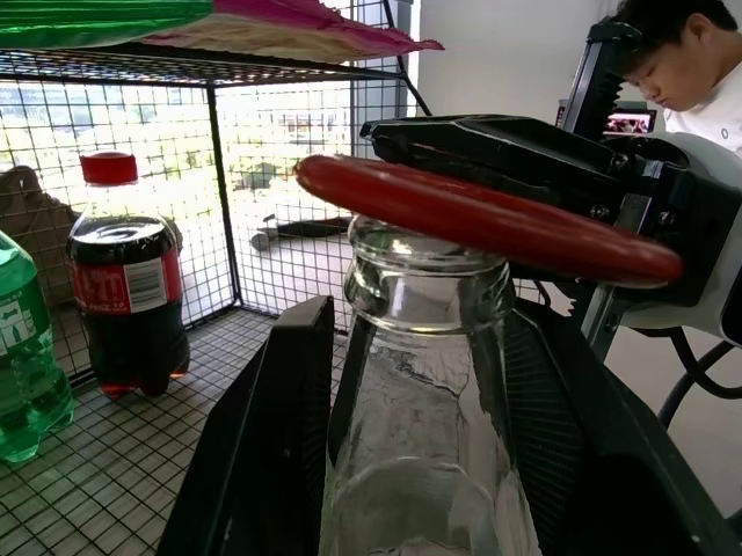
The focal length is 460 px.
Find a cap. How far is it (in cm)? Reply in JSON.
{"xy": [107, 167], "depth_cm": 26.3}
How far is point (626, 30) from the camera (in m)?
0.131
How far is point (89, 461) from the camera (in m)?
0.255
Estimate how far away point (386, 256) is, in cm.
7.7
